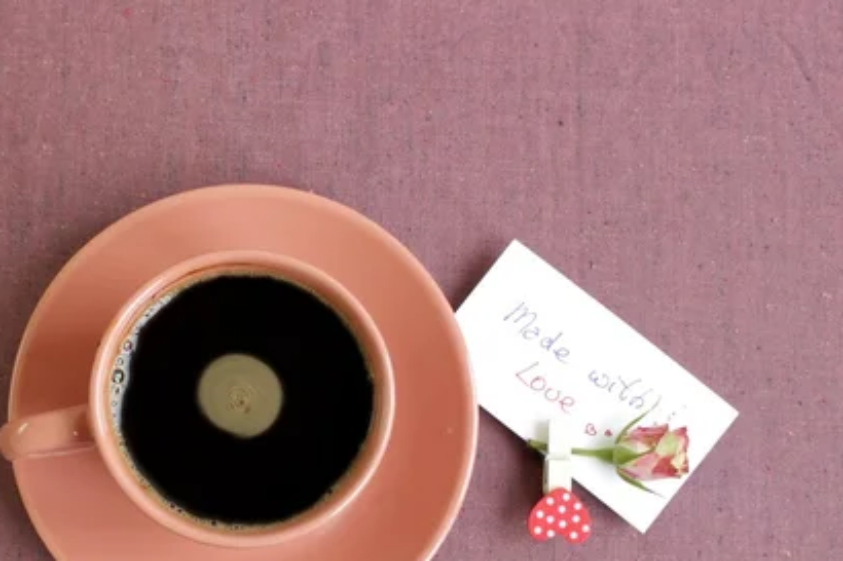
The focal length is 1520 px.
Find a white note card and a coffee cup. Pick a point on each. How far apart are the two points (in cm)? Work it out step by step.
White note card: pixel (580, 377), depth ≈ 51.3 cm
Coffee cup: pixel (231, 399), depth ≈ 47.8 cm
Offset in the image plane ≈ 11.9 cm
Depth offset = 51.3 − 47.8 = 3.5 cm
Distance = √(offset in the image plane² + depth offset²) = √(11.9² + 3.5²) = 12.4 cm
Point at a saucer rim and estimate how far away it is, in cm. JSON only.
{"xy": [457, 479], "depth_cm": 47.6}
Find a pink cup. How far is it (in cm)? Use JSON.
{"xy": [107, 440], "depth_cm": 44.2}
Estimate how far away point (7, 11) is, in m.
0.52
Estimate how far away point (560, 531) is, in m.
0.50
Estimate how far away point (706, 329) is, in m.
0.52
